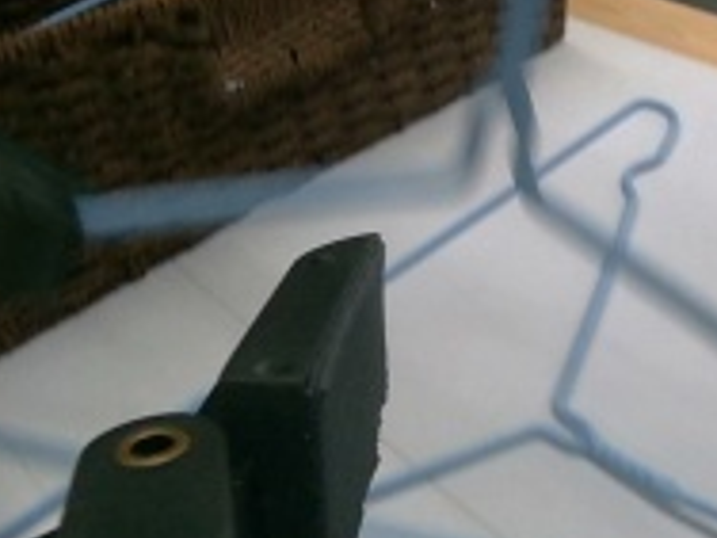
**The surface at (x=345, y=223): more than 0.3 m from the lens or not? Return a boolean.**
true

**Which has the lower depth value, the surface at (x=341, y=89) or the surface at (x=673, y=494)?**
the surface at (x=673, y=494)

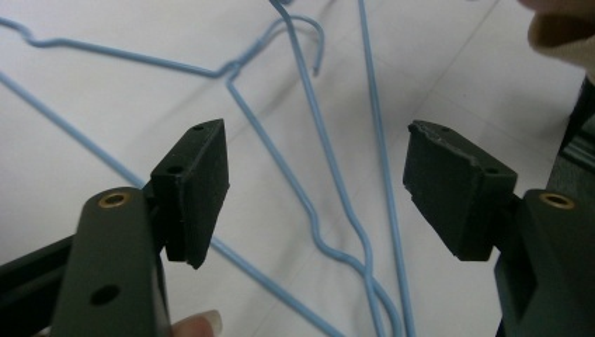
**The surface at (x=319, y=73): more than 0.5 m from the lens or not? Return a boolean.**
false

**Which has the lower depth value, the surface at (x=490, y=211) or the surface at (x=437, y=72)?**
the surface at (x=490, y=211)

